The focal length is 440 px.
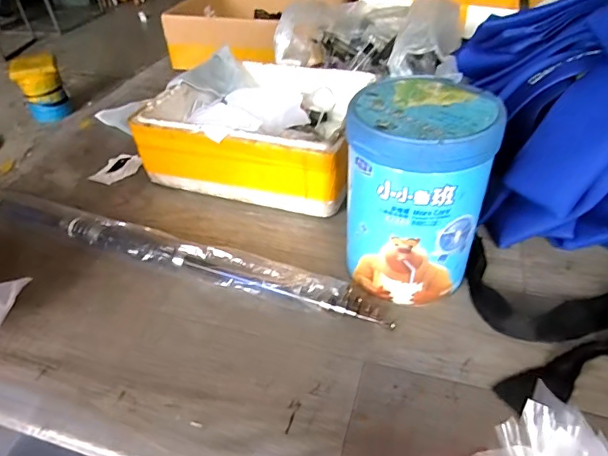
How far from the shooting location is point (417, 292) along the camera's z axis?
429 millimetres

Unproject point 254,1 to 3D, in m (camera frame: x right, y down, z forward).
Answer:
(-0.121, -0.551, 1.079)

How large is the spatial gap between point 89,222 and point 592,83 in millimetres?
553

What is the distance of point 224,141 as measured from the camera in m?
0.53

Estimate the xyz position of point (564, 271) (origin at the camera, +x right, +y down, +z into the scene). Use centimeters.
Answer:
(27.3, 4.5, 46.6)

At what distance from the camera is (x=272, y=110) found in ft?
2.11

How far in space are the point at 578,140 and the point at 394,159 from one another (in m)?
0.22

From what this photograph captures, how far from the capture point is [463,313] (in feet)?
1.42

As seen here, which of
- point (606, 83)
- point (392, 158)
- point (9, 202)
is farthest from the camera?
point (9, 202)

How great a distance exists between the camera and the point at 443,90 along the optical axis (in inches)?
15.52

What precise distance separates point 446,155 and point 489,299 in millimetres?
170

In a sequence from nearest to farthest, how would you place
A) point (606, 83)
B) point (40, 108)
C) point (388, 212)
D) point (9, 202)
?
point (388, 212) < point (606, 83) < point (9, 202) < point (40, 108)

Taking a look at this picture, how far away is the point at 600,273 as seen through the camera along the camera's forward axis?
1.500ft

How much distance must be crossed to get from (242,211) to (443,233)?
270 mm

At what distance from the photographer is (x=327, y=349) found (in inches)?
15.96

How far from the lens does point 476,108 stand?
0.36 meters

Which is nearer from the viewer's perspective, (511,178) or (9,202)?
(511,178)

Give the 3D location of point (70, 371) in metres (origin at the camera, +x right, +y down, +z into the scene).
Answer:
(-0.212, 0.131, 0.404)

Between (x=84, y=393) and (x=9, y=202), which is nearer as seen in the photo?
(x=84, y=393)

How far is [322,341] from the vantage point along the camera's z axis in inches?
16.20

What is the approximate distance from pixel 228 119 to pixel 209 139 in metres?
0.08

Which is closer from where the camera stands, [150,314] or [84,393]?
[84,393]

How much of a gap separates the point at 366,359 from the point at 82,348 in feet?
0.88
